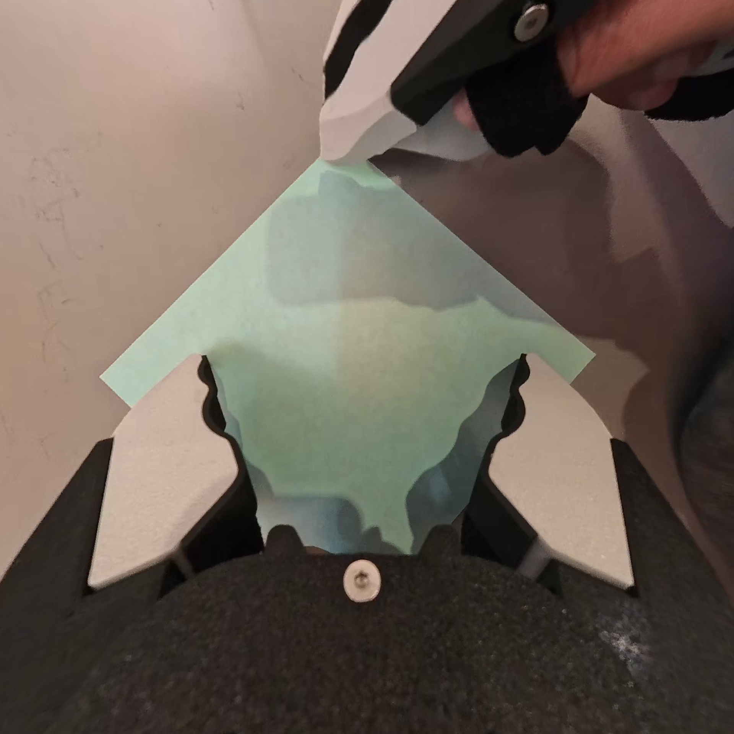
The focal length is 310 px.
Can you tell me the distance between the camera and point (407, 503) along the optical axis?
13.0cm

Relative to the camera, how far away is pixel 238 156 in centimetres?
14.4

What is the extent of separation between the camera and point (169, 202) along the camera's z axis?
0.142 meters

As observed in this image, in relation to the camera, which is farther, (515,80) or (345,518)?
(345,518)

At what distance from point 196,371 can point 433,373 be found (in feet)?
0.303

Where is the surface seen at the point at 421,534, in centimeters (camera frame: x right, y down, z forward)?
(2.3, 7.0, 12.9)

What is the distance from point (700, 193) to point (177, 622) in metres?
0.238

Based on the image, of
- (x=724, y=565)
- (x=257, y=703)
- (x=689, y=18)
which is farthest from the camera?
(x=724, y=565)

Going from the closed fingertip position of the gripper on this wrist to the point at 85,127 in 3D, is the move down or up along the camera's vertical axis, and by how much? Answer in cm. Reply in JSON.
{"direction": "up", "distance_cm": 10.3}

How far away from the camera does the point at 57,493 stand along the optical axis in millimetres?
129

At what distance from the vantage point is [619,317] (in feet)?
0.452

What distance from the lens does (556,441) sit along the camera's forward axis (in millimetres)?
79

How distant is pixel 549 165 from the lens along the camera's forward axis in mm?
144

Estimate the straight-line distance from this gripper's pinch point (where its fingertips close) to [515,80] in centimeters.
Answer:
9.9

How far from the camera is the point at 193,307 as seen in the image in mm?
137

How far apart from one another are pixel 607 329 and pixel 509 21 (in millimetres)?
121

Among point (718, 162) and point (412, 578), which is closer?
point (412, 578)

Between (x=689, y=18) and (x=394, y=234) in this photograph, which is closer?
(x=689, y=18)

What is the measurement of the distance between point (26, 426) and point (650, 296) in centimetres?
27.9

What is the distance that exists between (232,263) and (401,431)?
0.107 meters

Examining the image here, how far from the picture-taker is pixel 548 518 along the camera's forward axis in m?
0.062

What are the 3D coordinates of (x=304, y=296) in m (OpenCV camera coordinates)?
(-0.028, -0.032, 0.138)

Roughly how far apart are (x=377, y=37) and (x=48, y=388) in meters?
0.181

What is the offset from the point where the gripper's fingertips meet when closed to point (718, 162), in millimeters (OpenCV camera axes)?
(166, -86, 1)

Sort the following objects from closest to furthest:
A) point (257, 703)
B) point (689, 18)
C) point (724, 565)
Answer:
point (257, 703) < point (689, 18) < point (724, 565)

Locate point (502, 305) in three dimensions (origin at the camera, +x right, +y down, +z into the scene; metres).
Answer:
(0.061, -0.028, 0.138)

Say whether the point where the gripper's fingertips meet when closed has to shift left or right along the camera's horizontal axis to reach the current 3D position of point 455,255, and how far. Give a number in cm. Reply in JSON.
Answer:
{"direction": "right", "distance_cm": 4.1}
